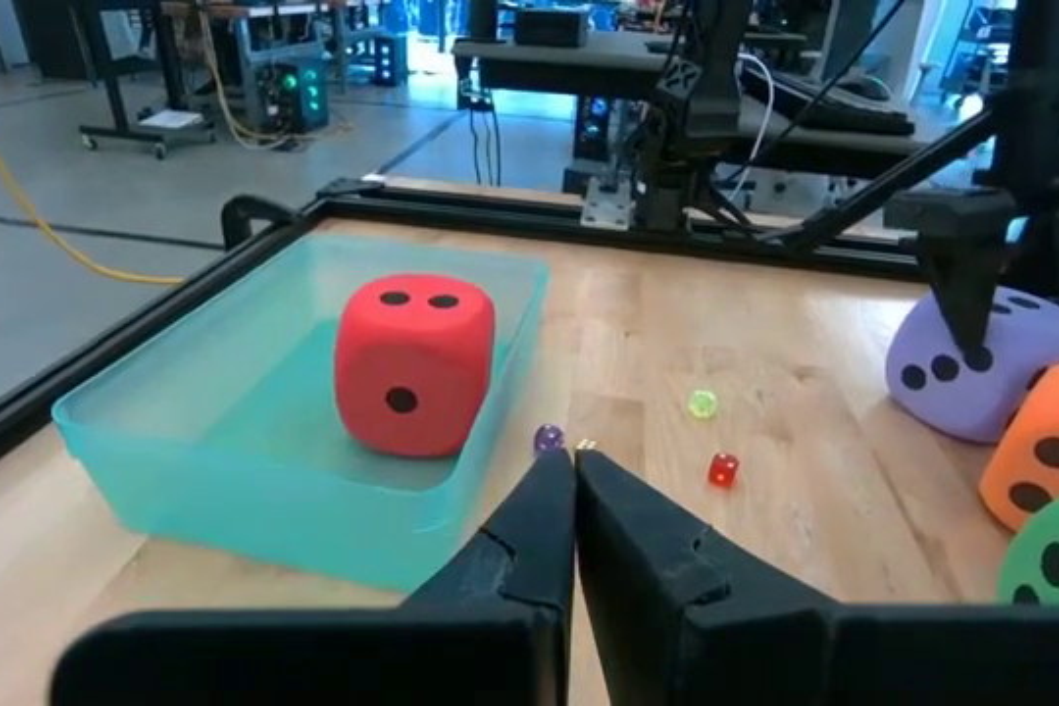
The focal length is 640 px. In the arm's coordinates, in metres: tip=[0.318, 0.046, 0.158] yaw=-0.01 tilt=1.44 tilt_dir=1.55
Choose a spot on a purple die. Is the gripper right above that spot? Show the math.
Purple die: at (961, 393)
Spot straight below the gripper: below the picture
Gap right in the picture ≈ 0.274 m
Gap up in the picture ≈ 0.247 m
Picture right, in the arm's axes = (cos(yaw), sin(yaw)) = (cos(-0.01), sin(-0.01)) = (1.000, -0.010)
Picture up, in the arm's axes = (-sin(yaw), cos(yaw)) = (0.010, 1.000)
Move = gap right × picture right + gap up × picture up = 0.274 × (1.000, -0.010) + 0.247 × (0.010, 1.000) = (0.276, 0.244) m
Target = tip + move = (0.318, 0.046) + (0.276, 0.244) = (0.594, 0.290) m
Distance to move = √(0.276² + 0.244²) = 0.368 m
Lined up (within 0.02 m)? 0.368 ≥ 0.02, so no
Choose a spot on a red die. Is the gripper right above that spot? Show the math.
Red die: at (412, 365)
Spot straight below the gripper: below the picture
Gap right in the picture ≈ -0.055 m
Gap up in the picture ≈ 0.189 m
Picture right, in the arm's axes = (cos(yaw), sin(yaw)) = (cos(-0.01), sin(-0.01)) = (1.000, -0.010)
Picture up, in the arm's axes = (-sin(yaw), cos(yaw)) = (0.010, 1.000)
Move = gap right × picture right + gap up × picture up = -0.055 × (1.000, -0.010) + 0.189 × (0.010, 1.000) = (-0.053, 0.190) m
Target = tip + move = (0.318, 0.046) + (-0.053, 0.190) = (0.265, 0.236) m
Distance to move = √((-0.053)² + 0.190²) = 0.197 m
Lined up (within 0.02 m)? 0.197 ≥ 0.02, so no
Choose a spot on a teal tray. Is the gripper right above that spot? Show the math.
Teal tray: at (224, 461)
Spot straight below the gripper: below the picture
Gap right in the picture ≈ -0.126 m
Gap up in the picture ≈ 0.128 m
Picture right, in the arm's axes = (cos(yaw), sin(yaw)) = (cos(-0.01), sin(-0.01)) = (1.000, -0.010)
Picture up, in the arm's axes = (-sin(yaw), cos(yaw)) = (0.010, 1.000)
Move = gap right × picture right + gap up × picture up = -0.126 × (1.000, -0.010) + 0.128 × (0.010, 1.000) = (-0.125, 0.129) m
Target = tip + move = (0.318, 0.046) + (-0.125, 0.129) = (0.193, 0.175) m
Distance to move = √((-0.125)² + 0.129²) = 0.180 m
Lined up (within 0.02 m)? 0.180 ≥ 0.02, so no
